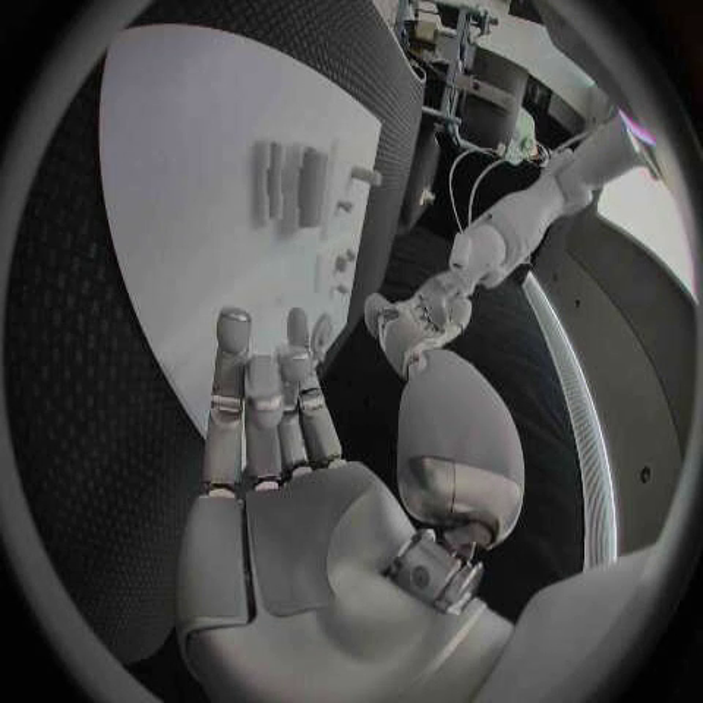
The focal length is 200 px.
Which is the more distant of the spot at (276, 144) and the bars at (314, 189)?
The bars at (314, 189).
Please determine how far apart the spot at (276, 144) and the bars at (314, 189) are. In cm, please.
Roughly 4.8 cm.
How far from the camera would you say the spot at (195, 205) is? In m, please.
Roughly 0.095 m.
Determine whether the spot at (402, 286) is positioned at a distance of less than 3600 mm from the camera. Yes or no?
Yes.
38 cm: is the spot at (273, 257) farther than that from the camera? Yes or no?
No.
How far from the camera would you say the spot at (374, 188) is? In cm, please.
Roughly 36.1 cm.
